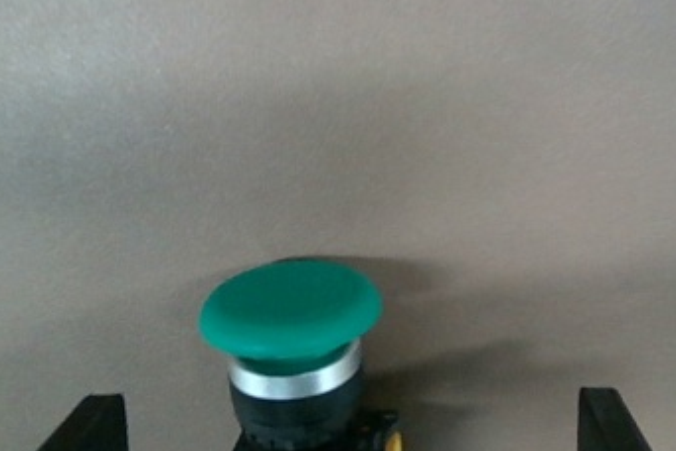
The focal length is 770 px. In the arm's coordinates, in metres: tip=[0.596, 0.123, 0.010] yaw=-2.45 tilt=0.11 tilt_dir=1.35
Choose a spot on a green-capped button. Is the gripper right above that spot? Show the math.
Green-capped button: at (293, 398)
Where the gripper would land: (360, 400)
Error right in the picture ≈ -0.013 m
Error up in the picture ≈ 0.005 m
Picture right, in the arm's axes = (cos(yaw), sin(yaw)) = (cos(-2.45), sin(-2.45)) = (-0.770, -0.638)
Picture up, in the arm's axes = (-sin(yaw), cos(yaw)) = (0.638, -0.770)
Move = error right · picture right + error up · picture up = -0.013 · (-0.770, -0.638) + 0.005 · (0.638, -0.770) = (0.013, 0.004) m
Target = tip + move = (0.596, 0.123) + (0.013, 0.004) = (0.609, 0.127) m
Length of the move = √(0.013² + 0.004²) = 0.014 m
Lined up (within 0.02 m)? 0.014 < 0.02, so yes
